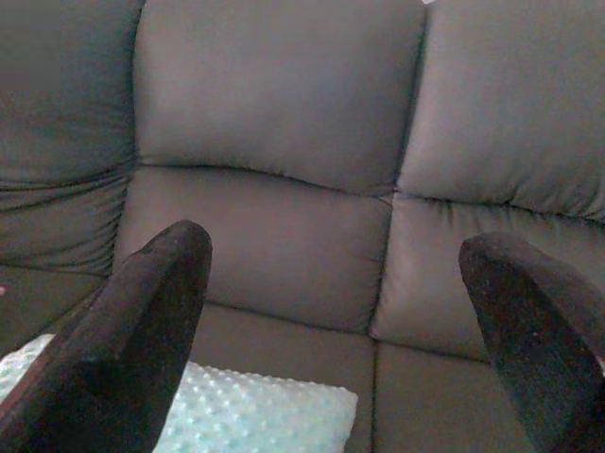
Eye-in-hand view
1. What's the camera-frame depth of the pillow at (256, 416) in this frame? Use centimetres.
Around 39.2 cm.
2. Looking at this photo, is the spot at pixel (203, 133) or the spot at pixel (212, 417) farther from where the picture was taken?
The spot at pixel (203, 133).
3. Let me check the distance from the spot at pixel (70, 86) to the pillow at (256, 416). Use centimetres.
Around 65.0 cm.
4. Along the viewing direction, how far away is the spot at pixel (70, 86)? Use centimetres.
Around 68.1 cm.
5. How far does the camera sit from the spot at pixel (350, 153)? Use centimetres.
Around 66.0 cm.
